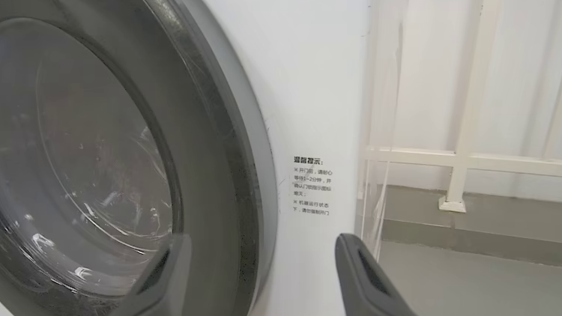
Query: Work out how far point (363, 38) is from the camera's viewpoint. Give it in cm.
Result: ~24.2 centimeters.
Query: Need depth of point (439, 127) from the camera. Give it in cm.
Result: ~108.9 centimeters.
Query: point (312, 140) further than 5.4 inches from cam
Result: Yes.
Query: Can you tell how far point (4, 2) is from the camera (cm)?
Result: ~29.8 centimeters.
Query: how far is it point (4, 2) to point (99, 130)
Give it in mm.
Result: ~140 millimeters.
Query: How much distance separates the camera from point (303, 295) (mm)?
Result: ~320 millimeters.
